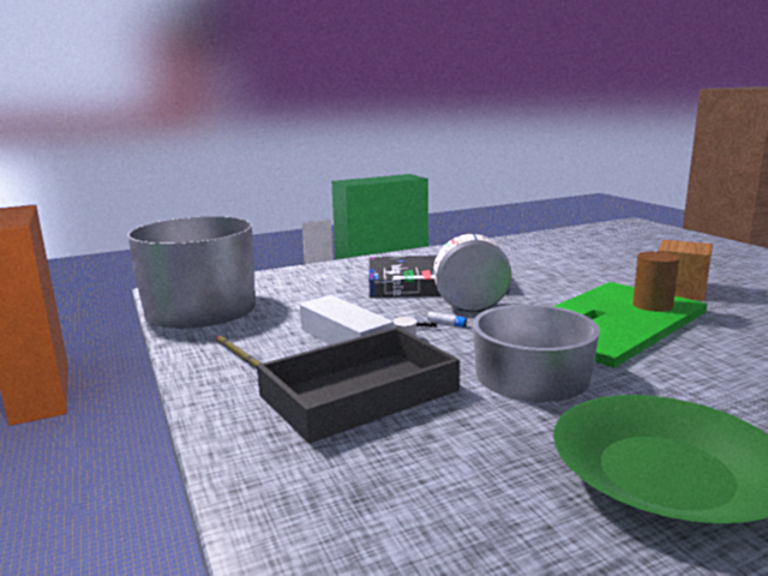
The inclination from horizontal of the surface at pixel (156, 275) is 88 degrees.
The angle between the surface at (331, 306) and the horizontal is 0 degrees.
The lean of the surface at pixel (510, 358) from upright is 4 degrees.
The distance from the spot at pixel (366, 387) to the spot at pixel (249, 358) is 16 cm.
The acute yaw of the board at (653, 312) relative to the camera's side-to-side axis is 42 degrees.
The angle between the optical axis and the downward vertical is 72 degrees.
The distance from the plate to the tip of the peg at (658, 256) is 6 cm.
